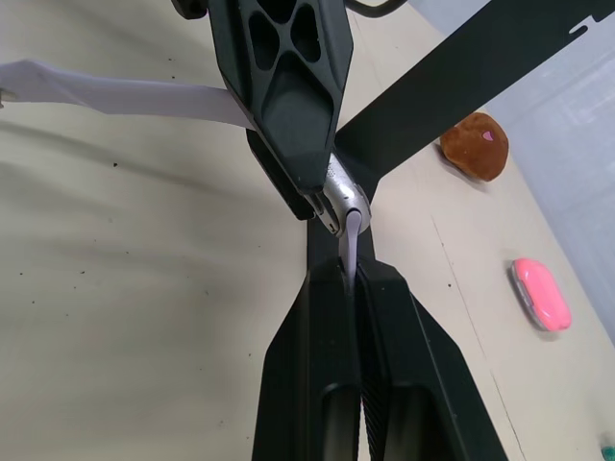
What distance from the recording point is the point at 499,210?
47.1 centimetres

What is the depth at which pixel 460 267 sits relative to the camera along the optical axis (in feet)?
1.048

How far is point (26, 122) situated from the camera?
138 mm

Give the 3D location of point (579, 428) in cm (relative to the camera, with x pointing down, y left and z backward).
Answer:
(17.1, -23.1, -31.8)

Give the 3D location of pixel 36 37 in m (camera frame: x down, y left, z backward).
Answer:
(-0.080, 0.115, -0.158)

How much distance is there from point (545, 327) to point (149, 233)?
36.7 cm

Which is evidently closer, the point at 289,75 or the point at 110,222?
the point at 289,75

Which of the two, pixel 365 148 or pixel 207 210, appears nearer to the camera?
pixel 207 210

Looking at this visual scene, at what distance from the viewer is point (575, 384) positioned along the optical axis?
0.359 meters

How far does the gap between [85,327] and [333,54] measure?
0.361 feet

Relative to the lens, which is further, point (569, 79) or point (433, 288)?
point (569, 79)

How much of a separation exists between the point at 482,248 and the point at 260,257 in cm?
27.5

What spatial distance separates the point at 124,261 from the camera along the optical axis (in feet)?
0.450

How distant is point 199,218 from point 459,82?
14.4 centimetres

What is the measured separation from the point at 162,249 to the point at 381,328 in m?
0.110

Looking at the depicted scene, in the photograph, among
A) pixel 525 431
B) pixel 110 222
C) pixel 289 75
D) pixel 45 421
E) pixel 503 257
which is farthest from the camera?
pixel 503 257

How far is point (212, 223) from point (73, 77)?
0.292 feet

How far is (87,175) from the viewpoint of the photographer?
0.144 m

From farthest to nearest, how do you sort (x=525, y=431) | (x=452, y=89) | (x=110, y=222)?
(x=525, y=431), (x=452, y=89), (x=110, y=222)

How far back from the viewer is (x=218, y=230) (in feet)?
0.565

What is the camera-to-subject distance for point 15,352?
0.345 ft

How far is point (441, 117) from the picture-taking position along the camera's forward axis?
20.8 centimetres

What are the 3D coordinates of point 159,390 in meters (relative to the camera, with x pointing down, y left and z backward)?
(0.054, 0.049, -0.124)
